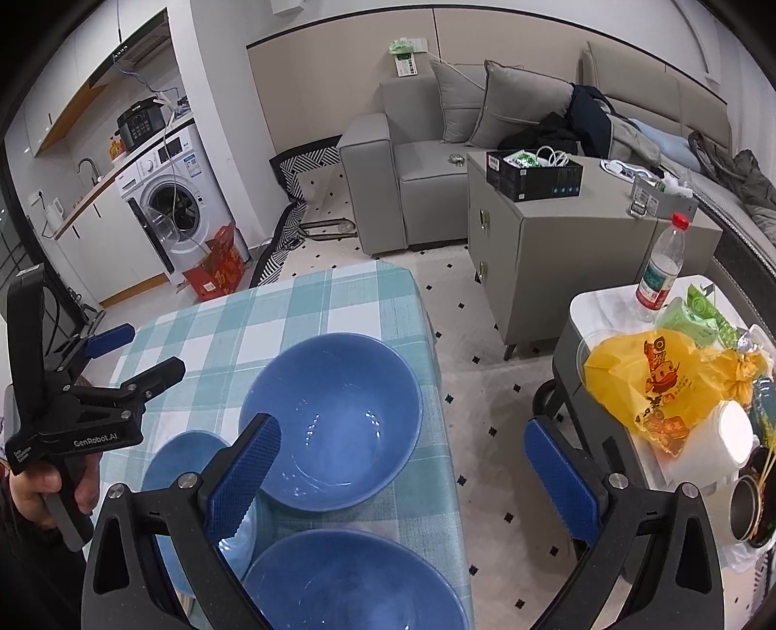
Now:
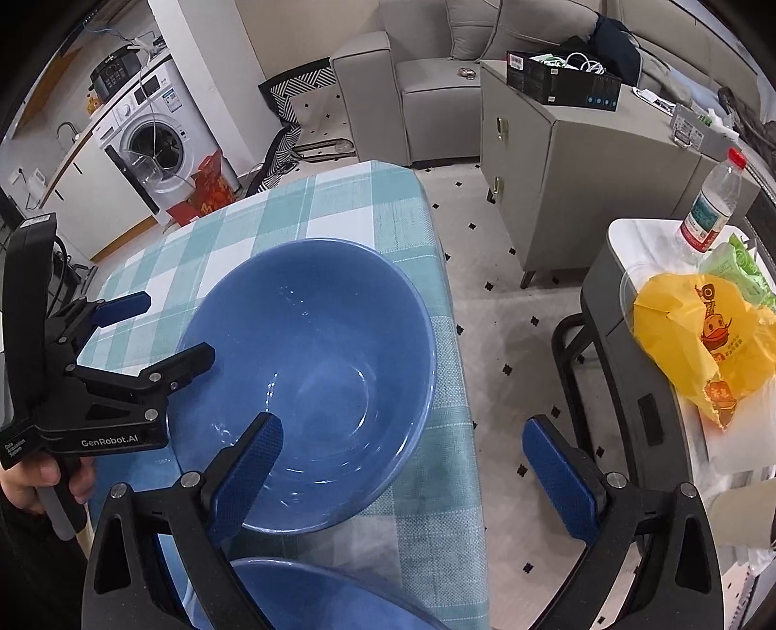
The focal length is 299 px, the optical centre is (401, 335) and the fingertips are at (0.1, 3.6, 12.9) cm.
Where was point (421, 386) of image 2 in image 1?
[411, 431]
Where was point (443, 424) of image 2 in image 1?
[427, 457]
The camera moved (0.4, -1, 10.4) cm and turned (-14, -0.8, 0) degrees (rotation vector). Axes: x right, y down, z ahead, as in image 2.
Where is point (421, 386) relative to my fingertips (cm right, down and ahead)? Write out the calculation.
Match in image 1: (411, 431)
Lens distortion: too large to triangulate
Depth by eye: about 13.3 cm
Right of the camera = (x - centre x) * depth / focal length = (421 - 401) * 13.3 / 299 = 0.9 cm
Down from the camera = (y - centre y) * depth / focal length = (386 - 335) * 13.3 / 299 = 2.3 cm
Offset = (right, down, depth) - fingertips = (0.9, 2.3, 13.3) - (0.1, 3.6, 12.9) = (0.8, -1.3, 0.4) cm
Between the fingers? maybe
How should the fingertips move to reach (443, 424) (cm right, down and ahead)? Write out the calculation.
Match in image 1: (427, 457)
Lens distortion: too large to triangulate
Depth by eye: about 19.8 cm
Right of the camera: about 2.9 cm
Down from the camera: about 6.2 cm
Offset = (right, down, depth) - fingertips = (2.9, 6.2, 19.8) - (0.1, 3.6, 12.9) = (2.8, 2.6, 6.9) cm
Between the fingers? no
